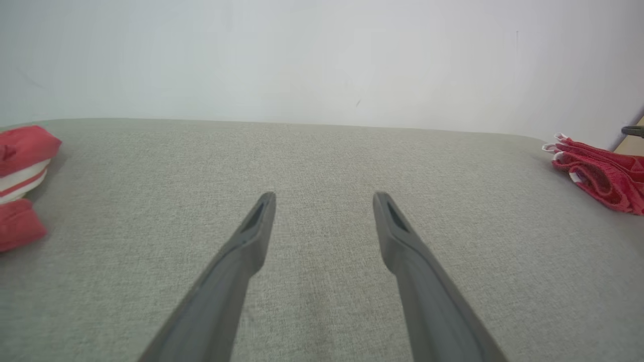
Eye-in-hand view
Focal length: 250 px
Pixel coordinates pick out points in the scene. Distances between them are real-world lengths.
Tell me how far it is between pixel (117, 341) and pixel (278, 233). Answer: I get 10.4 centimeters.
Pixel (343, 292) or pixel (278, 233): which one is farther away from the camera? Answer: Pixel (278, 233), I'd say.
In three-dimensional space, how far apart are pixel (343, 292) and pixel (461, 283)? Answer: Looks like 8.9 centimeters.
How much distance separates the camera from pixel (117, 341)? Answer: Close to 11.7 centimeters.
